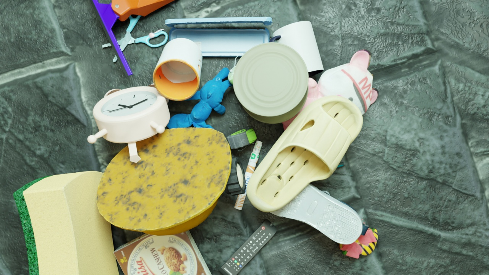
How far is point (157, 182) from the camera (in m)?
0.586
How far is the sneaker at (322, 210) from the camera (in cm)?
69.4
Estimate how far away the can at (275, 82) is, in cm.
60.5
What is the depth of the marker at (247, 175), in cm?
72.1
